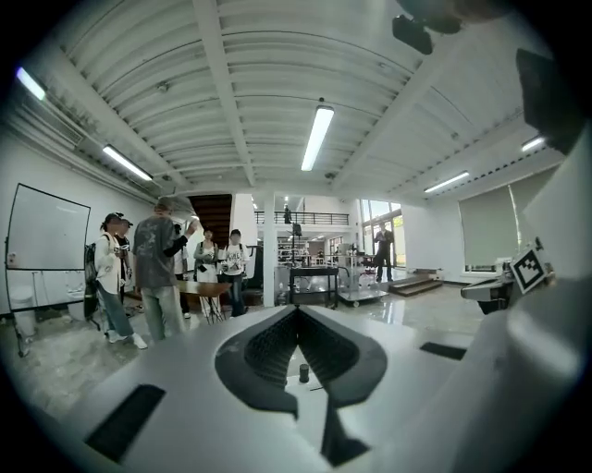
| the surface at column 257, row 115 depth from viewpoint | 1435 millimetres. |
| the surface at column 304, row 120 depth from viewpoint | 1552 millimetres. |
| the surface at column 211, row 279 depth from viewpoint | 2259 millimetres. |
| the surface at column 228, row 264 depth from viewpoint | 2173 millimetres. |
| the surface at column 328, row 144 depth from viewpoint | 2010 millimetres. |
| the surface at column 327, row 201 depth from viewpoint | 5365 millimetres. |
